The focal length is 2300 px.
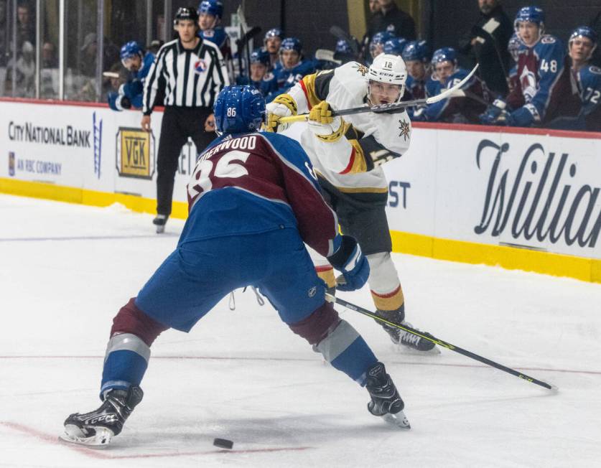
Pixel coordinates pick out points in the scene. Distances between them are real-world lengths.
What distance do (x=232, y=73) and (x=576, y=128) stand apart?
530 cm

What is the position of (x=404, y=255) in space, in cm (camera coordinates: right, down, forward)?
(65, 14, 1439)

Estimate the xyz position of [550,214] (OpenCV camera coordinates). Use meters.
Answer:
(1.39, -0.11, 12.80)

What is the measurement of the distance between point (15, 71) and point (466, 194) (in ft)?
34.0

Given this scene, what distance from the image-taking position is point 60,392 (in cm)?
740

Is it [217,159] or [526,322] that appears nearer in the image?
[217,159]

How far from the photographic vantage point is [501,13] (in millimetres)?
15859

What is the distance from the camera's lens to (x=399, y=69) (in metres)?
8.43

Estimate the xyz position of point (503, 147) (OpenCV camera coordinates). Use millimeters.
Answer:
(1183, -504, 13367)

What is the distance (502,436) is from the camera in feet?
21.8

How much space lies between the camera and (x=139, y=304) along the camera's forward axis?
6281 mm

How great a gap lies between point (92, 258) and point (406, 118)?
16.8 ft

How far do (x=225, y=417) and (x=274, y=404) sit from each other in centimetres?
38

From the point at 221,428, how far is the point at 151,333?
1.66ft

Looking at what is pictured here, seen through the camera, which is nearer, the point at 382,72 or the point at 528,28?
the point at 382,72

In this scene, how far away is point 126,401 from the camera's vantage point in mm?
6105

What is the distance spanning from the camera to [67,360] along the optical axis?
332 inches

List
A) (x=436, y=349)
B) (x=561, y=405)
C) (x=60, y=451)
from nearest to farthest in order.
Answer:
(x=60, y=451)
(x=561, y=405)
(x=436, y=349)

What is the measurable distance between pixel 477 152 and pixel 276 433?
7.20 meters

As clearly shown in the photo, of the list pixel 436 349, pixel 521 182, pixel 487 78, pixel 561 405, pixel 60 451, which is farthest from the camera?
pixel 487 78

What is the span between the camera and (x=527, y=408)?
7375 mm

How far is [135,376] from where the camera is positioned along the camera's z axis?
6.16 meters

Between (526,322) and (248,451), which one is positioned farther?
(526,322)
